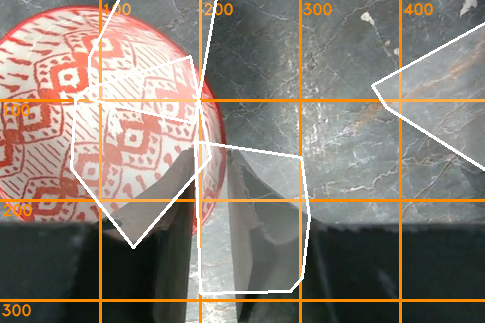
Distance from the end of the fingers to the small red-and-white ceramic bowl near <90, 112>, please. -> Estimated at 7 cm.
